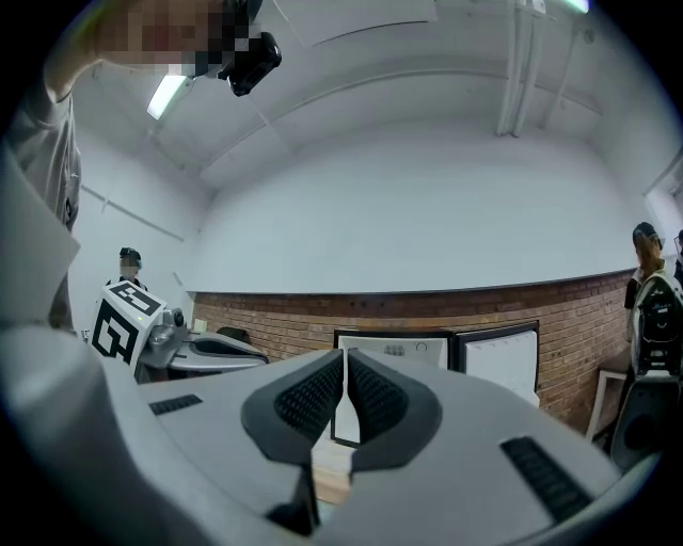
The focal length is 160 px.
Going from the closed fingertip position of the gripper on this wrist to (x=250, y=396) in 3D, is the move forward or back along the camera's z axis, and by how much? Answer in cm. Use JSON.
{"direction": "back", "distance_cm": 6.1}

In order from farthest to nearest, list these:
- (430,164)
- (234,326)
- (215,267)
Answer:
1. (215,267)
2. (234,326)
3. (430,164)

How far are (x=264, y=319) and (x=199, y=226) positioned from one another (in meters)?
2.118

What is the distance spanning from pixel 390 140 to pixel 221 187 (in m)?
2.610

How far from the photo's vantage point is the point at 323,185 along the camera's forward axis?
1251 millimetres

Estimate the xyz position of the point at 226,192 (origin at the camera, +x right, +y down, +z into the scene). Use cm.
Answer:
(-176.9, -120.9, 198.9)

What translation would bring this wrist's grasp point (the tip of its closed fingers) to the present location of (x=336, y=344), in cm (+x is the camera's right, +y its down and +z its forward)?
(-1.8, 21.9, 46.4)

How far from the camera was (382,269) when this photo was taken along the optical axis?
0.892 m

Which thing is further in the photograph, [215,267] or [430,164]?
[215,267]

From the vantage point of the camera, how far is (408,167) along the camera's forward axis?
1.027 metres

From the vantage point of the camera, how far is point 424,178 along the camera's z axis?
3.151 ft

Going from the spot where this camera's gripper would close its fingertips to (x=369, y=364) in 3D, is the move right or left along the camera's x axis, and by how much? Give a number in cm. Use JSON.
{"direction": "right", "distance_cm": 2.1}

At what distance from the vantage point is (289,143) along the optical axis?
1542 mm

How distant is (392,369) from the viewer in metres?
0.070

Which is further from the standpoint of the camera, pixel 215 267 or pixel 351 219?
pixel 215 267

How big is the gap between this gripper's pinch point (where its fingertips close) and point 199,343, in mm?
170

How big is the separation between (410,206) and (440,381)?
1.070 m

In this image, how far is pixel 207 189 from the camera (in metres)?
2.067

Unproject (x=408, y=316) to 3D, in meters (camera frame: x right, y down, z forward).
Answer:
(0.378, 0.259, 0.890)

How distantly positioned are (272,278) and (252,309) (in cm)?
43.6

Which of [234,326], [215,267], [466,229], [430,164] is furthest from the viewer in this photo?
[215,267]

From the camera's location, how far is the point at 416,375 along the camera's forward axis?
6.1 centimetres

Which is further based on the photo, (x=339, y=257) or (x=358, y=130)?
(x=358, y=130)

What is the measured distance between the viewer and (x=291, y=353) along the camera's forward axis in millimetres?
1071

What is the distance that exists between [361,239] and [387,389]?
0.965 m

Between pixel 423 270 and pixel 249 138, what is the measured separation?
231.8 cm

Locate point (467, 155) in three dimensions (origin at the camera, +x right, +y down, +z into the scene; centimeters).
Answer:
(95.7, -90.1, 89.3)
